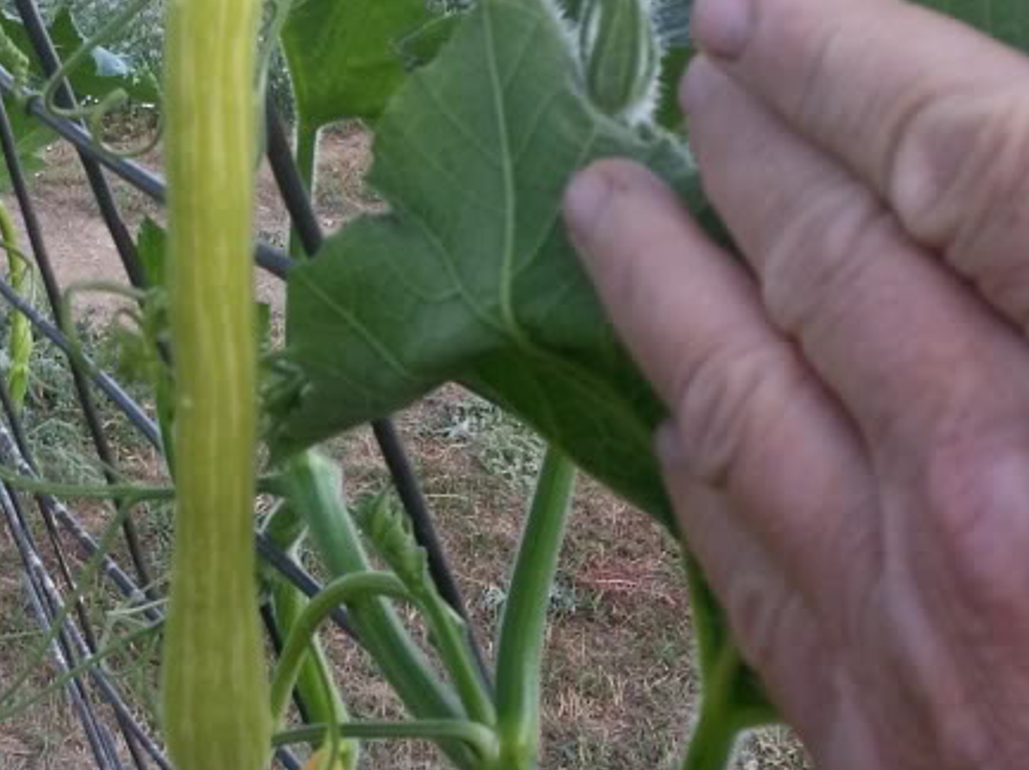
(1) Let me check the distance from the long green immature fruit seen at <226, 13> to the leaf stem seen at <531, 607>. Measure in mm. No need to be exact.
Solution: I'd say 252 mm.
(2) Let me know the depth of the sunlit leaf seen at <478, 262>. Measure in mm. No need to be exact.
Solution: Maybe 480 mm.
(3) how far is it pixel <939, 388> to the sunlit leaf seen at <478, 262>
Measure in mm. No need to be exact.
Solution: My estimate is 97 mm.
(4) Measure pixel <766, 362> to pixel <923, 184>, straight line. Measure in mm. No need to be exact.
Solution: ~44 mm
(5) How far is pixel <766, 362> from me, looking through this camera? Measure in mm. No need to be exact.
Solution: The camera is 435 mm from pixel <766, 362>.
(6) How far off is the long green immature fruit seen at <226, 13> from whoever took this picture? Measure in mm. No need to be exact.
Solution: Maybe 383 mm.
(7) Depth reading at the leaf stem seen at <531, 607>? Measure in mm. No need to be exact.
Solution: 599 mm from the camera.
